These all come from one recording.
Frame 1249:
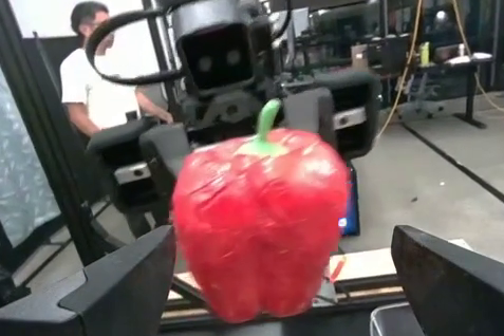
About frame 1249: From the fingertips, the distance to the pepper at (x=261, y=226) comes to 1.2 cm.
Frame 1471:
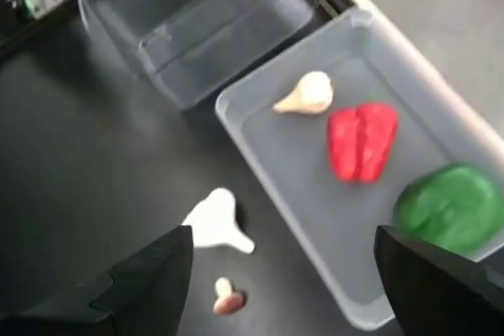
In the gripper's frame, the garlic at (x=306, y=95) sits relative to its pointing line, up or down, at 1.9 cm up.
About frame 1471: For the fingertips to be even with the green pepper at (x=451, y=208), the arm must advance 15.9 cm.
